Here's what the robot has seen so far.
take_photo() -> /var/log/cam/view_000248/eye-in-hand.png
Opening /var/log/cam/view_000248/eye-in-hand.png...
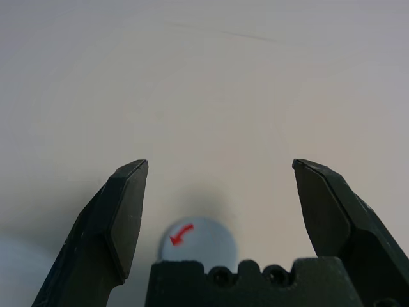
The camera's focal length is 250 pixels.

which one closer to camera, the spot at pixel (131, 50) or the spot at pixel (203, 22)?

the spot at pixel (131, 50)

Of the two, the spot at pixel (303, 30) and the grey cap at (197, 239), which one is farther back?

the spot at pixel (303, 30)

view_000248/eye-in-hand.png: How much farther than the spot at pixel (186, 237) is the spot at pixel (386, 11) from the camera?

roughly 297 millimetres

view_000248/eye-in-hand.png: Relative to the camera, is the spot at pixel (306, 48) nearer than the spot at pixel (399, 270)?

no

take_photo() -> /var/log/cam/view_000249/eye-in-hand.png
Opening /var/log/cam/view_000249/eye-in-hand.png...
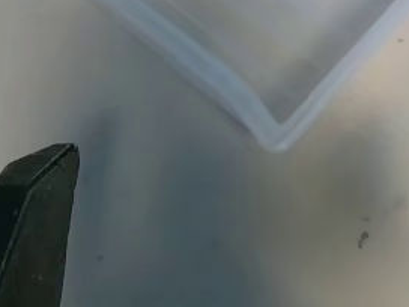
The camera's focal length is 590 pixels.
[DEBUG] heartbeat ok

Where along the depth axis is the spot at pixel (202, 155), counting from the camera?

roughly 179 millimetres

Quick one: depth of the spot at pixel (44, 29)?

roughly 203 millimetres

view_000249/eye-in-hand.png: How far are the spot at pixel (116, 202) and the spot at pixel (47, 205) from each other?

roughly 75 millimetres

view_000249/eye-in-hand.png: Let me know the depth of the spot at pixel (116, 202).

roughly 179 millimetres

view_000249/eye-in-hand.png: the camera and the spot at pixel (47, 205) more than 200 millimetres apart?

no

